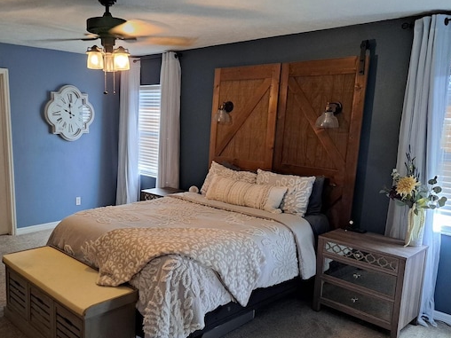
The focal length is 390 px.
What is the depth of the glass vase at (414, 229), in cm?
298.0
